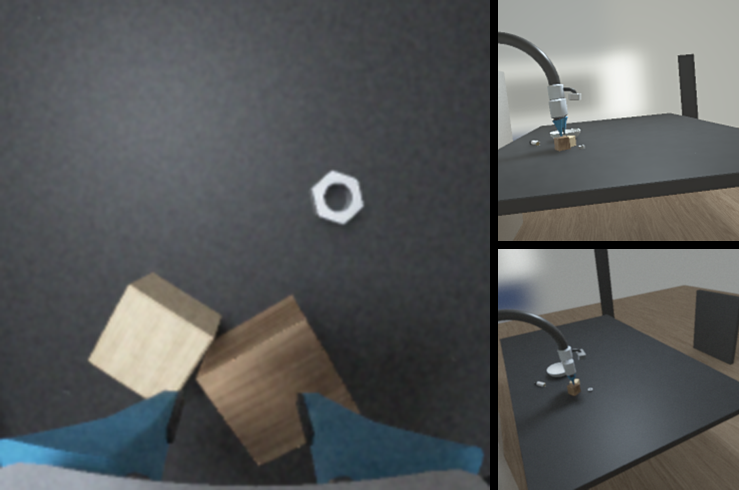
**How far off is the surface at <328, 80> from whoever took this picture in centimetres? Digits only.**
16.1

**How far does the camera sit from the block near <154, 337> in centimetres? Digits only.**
13.3

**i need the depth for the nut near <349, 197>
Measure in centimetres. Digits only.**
15.9

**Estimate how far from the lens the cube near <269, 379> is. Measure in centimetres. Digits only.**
12.6

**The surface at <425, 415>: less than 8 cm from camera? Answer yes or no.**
no

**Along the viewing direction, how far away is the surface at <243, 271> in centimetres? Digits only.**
16.6

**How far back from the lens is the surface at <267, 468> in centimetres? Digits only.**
17.2

